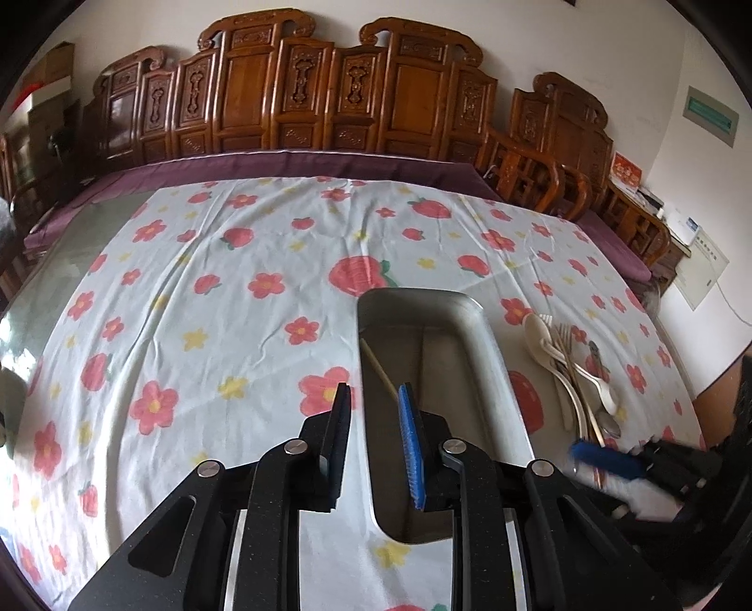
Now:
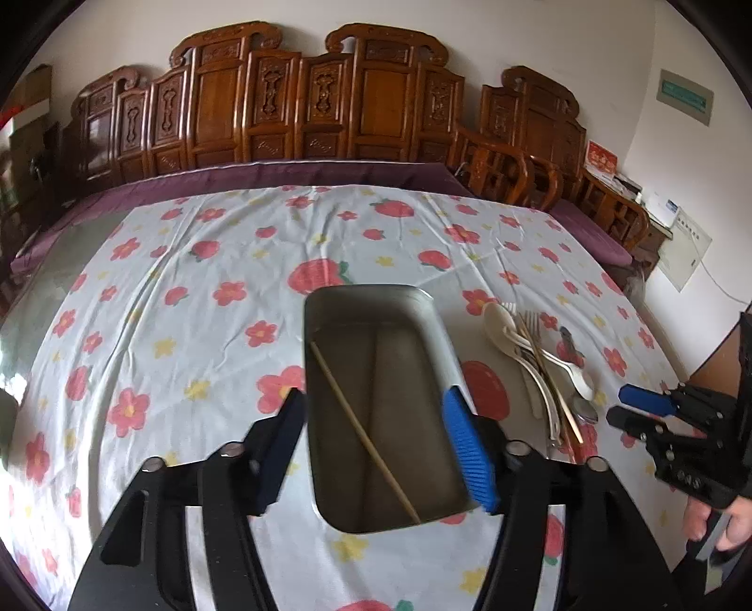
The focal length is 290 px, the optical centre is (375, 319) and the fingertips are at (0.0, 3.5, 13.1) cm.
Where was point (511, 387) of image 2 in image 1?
[545, 398]
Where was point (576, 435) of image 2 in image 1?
[602, 449]
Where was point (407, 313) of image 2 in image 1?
[453, 320]
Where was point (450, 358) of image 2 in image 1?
[498, 369]
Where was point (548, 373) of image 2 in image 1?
[579, 387]
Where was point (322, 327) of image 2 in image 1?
[367, 327]
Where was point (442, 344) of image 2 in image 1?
[490, 354]
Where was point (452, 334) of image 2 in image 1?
[500, 345]
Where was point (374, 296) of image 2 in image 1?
[424, 300]
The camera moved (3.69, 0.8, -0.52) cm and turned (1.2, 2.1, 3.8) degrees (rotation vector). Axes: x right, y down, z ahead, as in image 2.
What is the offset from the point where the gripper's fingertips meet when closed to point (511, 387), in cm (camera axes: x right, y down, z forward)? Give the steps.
In image 1: (545, 398)
Lens distortion: too large to triangulate
Estimated depth ≈ 27.9 cm
Right of the camera ≈ 14.6 cm
Down from the camera ≈ 7.2 cm
From the fingertips = (right, down, depth) - fingertips = (14.6, 7.2, 27.9) - (0.0, 3.5, 13.1) = (14.6, 3.7, 14.8) cm
Would the fingertips close on that exact spot? no
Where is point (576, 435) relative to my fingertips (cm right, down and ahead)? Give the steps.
In image 1: (602, 449)
Lens distortion: too large to triangulate
Estimated depth ≈ 23.1 cm
Right of the camera ≈ 21.1 cm
Down from the camera ≈ 12.1 cm
From the fingertips = (right, down, depth) - fingertips = (21.1, 12.1, 23.1) - (0.0, 3.5, 13.1) = (21.1, 8.6, 10.0) cm
Would the fingertips close on that exact spot? no
